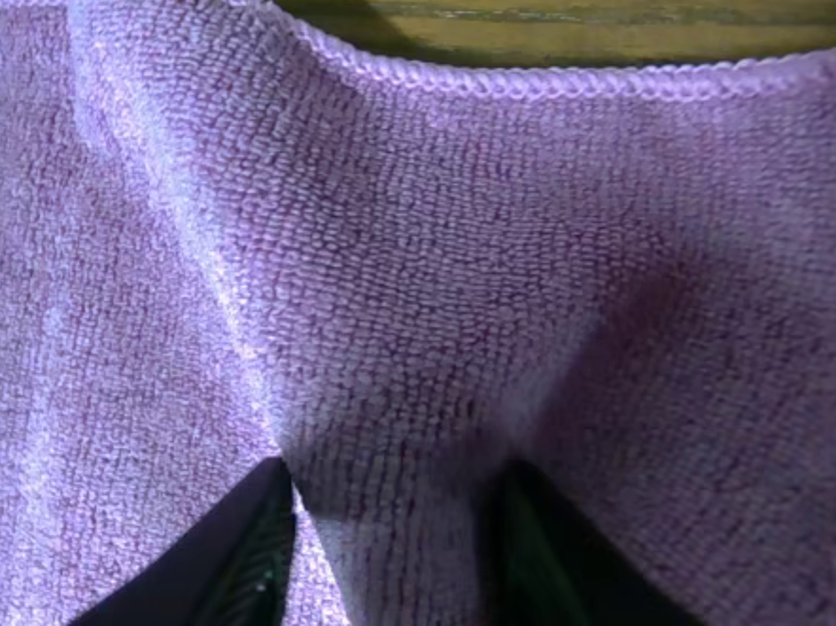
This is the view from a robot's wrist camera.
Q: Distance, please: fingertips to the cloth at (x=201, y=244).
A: 0.054 metres
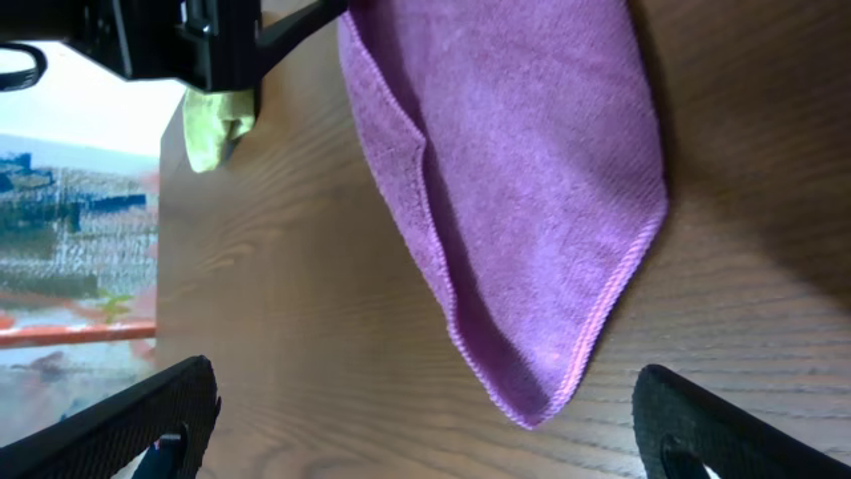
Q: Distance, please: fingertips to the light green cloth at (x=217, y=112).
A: 0.450 metres
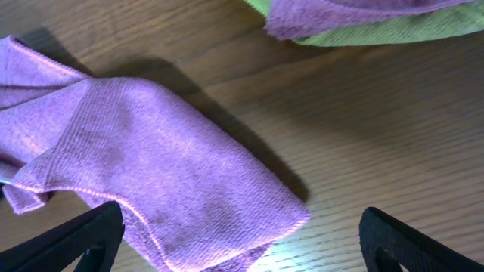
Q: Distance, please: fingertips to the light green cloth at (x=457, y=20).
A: 0.170 metres
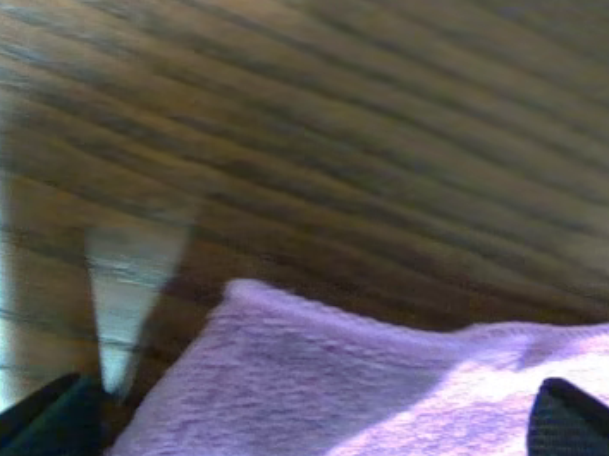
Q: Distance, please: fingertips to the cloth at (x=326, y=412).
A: 0.012 metres
